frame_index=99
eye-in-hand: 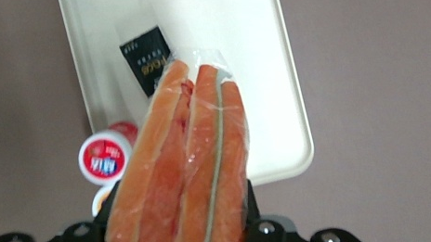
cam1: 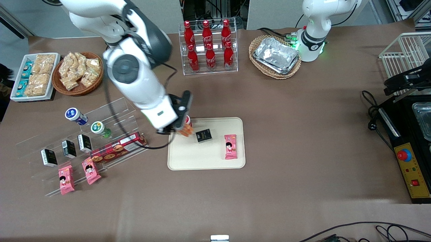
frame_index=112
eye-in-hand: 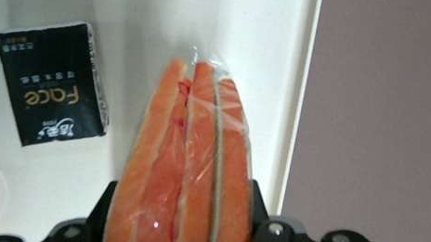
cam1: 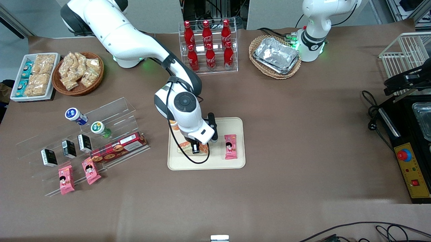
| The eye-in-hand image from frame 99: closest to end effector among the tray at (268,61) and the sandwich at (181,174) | sandwich |
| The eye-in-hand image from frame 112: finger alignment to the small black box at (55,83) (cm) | 8 to the left, 4 up |
